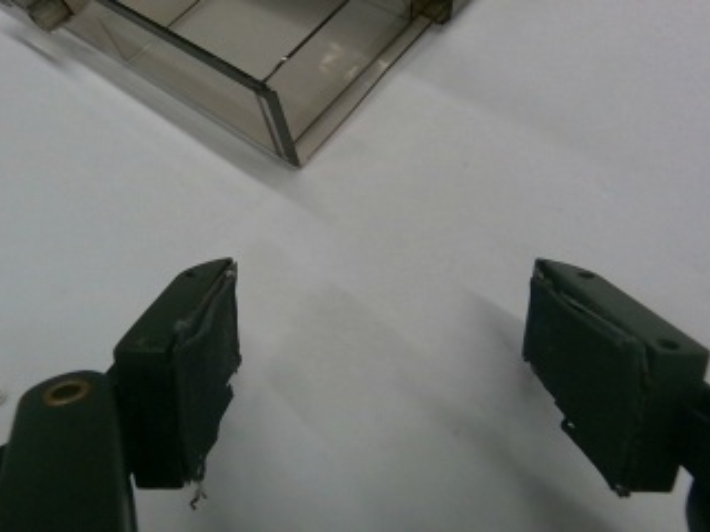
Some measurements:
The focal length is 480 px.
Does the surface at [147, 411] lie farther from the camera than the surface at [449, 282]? No.
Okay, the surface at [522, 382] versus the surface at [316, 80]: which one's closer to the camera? Of the surface at [522, 382] and the surface at [316, 80], the lower depth value goes to the surface at [522, 382].
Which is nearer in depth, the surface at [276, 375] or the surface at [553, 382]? The surface at [276, 375] and the surface at [553, 382] differ in depth, and the closer of them is the surface at [553, 382].
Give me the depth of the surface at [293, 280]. Relative to the camera, the surface at [293, 280] sits at a depth of 123 millimetres.
